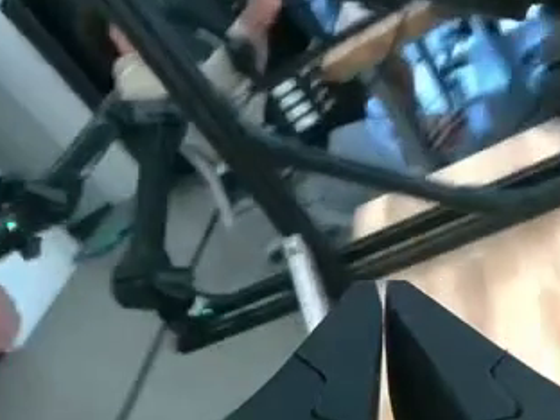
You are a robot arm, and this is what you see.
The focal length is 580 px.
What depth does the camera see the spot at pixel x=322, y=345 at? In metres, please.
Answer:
I'd estimate 0.077 metres.
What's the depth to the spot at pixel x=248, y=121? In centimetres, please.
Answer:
Around 60.9 centimetres.
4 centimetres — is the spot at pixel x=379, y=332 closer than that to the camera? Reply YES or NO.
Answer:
NO.
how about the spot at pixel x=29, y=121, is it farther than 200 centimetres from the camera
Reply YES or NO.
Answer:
YES.
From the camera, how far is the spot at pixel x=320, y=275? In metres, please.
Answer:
I'd estimate 0.697 metres.
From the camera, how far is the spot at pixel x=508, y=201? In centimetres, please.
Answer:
Roughly 63.7 centimetres from the viewpoint.
